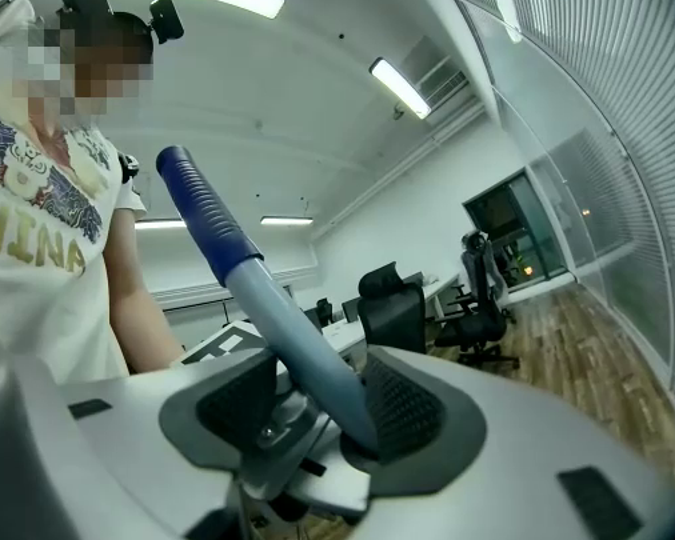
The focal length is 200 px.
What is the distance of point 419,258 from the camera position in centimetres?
374.7

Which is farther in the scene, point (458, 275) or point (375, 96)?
point (458, 275)

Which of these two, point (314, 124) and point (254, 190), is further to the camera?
point (254, 190)

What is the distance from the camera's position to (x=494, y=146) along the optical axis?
248.5 centimetres

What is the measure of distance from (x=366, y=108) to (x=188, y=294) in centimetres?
481.5

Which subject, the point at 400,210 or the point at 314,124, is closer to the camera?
the point at 314,124

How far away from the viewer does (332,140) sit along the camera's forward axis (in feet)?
10.02

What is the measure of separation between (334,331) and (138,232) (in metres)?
4.34

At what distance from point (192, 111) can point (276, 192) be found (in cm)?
228.5

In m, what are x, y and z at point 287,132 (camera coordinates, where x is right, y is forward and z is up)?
(-0.728, 2.574, 2.072)

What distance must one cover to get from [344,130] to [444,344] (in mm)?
3329

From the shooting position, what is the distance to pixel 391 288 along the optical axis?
125.1 centimetres

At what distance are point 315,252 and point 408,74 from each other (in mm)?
4596

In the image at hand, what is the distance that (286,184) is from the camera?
3713 millimetres

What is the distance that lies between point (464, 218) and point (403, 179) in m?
1.37

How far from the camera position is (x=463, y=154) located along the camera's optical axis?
2838mm

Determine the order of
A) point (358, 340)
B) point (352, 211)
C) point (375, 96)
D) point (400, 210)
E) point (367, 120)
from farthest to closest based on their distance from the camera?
point (352, 211)
point (400, 210)
point (367, 120)
point (375, 96)
point (358, 340)

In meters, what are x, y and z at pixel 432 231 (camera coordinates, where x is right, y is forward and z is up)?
(1.749, 3.494, 0.680)

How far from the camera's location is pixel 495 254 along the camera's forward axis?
3.11 metres

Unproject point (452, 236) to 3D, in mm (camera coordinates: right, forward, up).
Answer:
(2029, 3289, 551)

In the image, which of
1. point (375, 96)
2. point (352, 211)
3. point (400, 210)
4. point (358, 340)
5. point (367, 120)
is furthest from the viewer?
point (352, 211)

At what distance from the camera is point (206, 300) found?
150.84 inches

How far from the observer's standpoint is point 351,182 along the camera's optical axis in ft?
14.24
